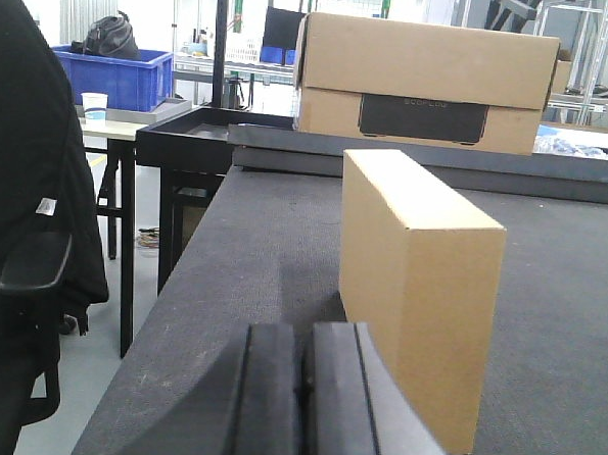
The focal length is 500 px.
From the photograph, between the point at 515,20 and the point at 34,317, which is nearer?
the point at 34,317

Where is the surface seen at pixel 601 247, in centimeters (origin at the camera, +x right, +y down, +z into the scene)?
(42.8, 2.8, 74.8)

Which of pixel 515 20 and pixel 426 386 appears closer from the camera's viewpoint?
pixel 426 386

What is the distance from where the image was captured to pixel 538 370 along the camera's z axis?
0.425 metres

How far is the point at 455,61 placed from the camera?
0.936 metres

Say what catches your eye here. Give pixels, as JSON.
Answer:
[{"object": "black chair", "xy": [29, 255]}]

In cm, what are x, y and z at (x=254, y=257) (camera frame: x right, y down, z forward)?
(-5.7, 3.5, 58.9)

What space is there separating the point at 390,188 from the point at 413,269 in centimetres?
8.3

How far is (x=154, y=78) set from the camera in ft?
5.230

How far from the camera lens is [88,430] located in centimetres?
31.2

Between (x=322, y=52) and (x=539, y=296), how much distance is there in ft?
1.871

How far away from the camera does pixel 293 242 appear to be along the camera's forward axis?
2.108ft

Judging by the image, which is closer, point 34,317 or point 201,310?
point 201,310

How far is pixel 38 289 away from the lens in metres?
0.694

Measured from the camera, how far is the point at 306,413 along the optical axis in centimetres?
8.3

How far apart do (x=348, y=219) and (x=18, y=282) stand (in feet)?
1.694

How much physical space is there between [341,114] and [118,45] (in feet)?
3.104

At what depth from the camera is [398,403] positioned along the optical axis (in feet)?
0.275
